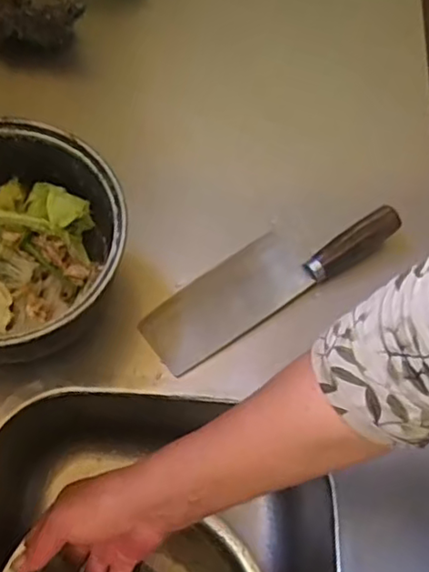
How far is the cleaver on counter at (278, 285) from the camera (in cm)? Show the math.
Opposite edges: (156, 355), (391, 206)
Real span ≈ 26.7 cm
Span in the image = √((391 - 156)² + (355 - 206)²) = 278 px
Focal length ≈ 620 px
Depth = focal length · real span / span in the image = 620 · 26.7 / 278 = 59.5 cm
